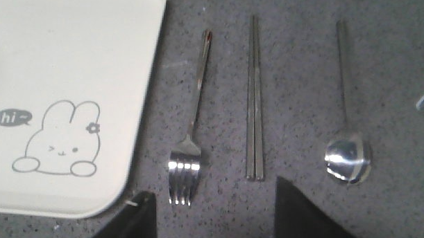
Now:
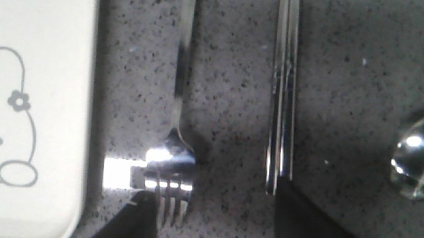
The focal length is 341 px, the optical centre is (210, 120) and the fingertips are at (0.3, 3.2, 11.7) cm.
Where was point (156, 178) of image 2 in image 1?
[176, 160]
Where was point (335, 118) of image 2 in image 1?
[287, 138]
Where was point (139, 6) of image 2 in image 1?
[171, 84]
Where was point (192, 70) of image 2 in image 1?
[200, 113]
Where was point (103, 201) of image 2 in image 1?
[137, 187]
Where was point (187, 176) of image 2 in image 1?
[195, 160]
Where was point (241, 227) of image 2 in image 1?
[231, 204]
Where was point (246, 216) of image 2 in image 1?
[234, 196]
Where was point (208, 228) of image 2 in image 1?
[208, 205]
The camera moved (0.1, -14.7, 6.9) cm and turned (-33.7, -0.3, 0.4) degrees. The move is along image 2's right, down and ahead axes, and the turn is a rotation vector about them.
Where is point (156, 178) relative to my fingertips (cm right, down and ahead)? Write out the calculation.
Match in image 1: (176, 160)
Lens distortion: small
With the camera's turn undone = (176, 160) rotated by (33.7, 0.3, -0.4) degrees = (174, -54)
Disparity in y = -54 - 178 = -232 px
Pixels from centre = -54 - 120 = -174 px
Depth = (focal length * move down - pixels from centre * move ahead) / disparity = (341 * (-14.7) - (-174) * 6.9) / (-232) = (-5012.7 - (-1200.6)) / (-232) = -3812.1 / (-232) = 16.4 cm
Right of the camera = (x - centre x) * depth / focal length = (156 - 210) * 16.4 / 341 = -2.6 cm
Down from the camera = (y - centre y) * depth / focal length = (178 - 120) * 16.4 / 341 = 2.8 cm
From the fingertips = (right, down, depth) - fingertips = (-2.6, 2.8, 16.4) - (0.3, 3.2, 11.7) = (-2.9, -0.4, 4.7) cm
Between the fingers? no
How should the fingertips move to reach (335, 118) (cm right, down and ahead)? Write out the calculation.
Match in image 1: (287, 138)
Lens distortion: small
With the camera's turn undone = (287, 138) rotated by (33.7, 0.3, -0.4) degrees = (301, -83)
Disparity in y = -83 - 118 = -201 px
Pixels from centre = -83 - 120 = -203 px
Depth = (focal length * move down - pixels from centre * move ahead) / disparity = (341 * (-14.7) - (-203) * 6.9) / (-201) = (-5012.7 - (-1400.7)) / (-201) = -3612 / (-201) = 18.0 cm
Right of the camera = (x - centre x) * depth / focal length = (335 - 210) * 18.0 / 341 = 6.6 cm
Down from the camera = (y - centre y) * depth / focal length = (118 - 120) * 18.0 / 341 = -0.1 cm
From the fingertips = (right, down, depth) - fingertips = (6.6, -0.1, 18.0) - (0.3, 3.2, 11.7) = (6.3, -3.3, 6.3) cm
Between the fingers? no
